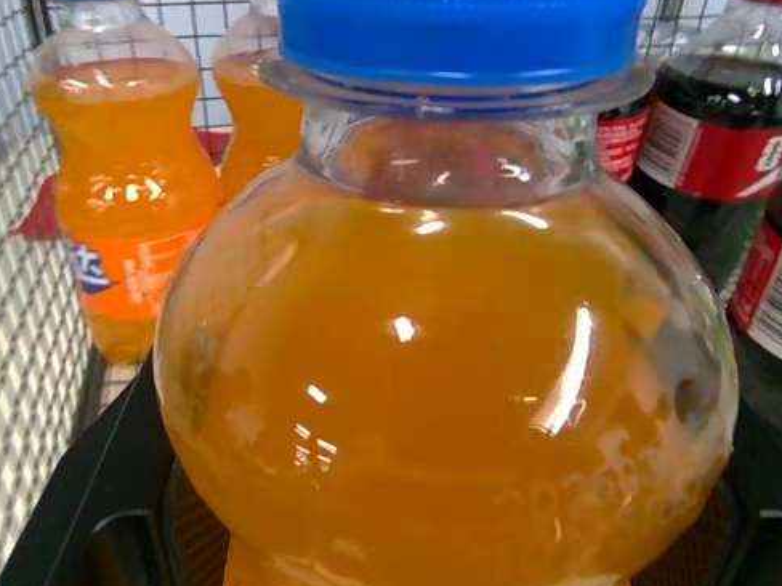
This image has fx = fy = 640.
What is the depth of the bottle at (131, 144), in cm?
24.1
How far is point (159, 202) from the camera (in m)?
0.238
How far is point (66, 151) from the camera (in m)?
0.236
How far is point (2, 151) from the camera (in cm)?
45.9
